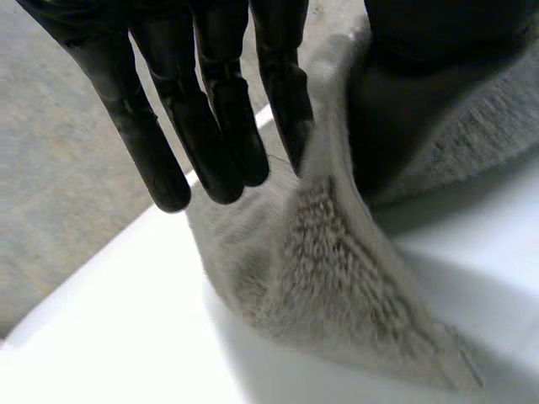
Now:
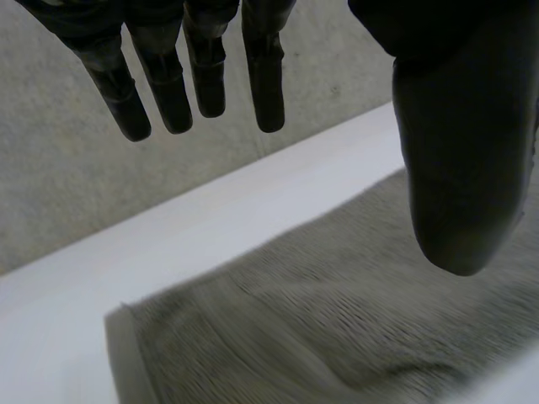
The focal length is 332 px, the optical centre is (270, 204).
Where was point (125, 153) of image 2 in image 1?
[122, 144]
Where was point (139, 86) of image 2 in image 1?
hidden
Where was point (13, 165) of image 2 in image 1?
[21, 187]
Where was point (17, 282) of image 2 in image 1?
[62, 295]
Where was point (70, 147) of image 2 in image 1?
[67, 154]
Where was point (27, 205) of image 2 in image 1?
[48, 222]
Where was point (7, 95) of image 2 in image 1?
out of view
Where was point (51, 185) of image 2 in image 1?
[63, 196]
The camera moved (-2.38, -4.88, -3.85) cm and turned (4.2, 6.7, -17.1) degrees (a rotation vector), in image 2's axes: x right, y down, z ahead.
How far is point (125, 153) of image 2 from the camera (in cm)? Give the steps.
In image 1: (122, 144)
Lens distortion: small
With the camera's turn undone = (122, 144) rotated by (-4.2, -6.7, 17.1) degrees = (98, 118)
Parallax in y = 118 - 153 = -35 px
Pixels from centre = 118 - 204 = -86 px
Depth = (focal length × move down - pixels from centre × move ahead) / parallax = (332 × (-4.88) - (-86) × (-3.85)) / (-35) = (-1620.16 - 331.1) / (-35) = -1951.26 / (-35) = 55.8 cm
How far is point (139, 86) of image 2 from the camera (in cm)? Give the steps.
In image 1: hidden, so can't triangulate
Depth ≈ 53.5 cm
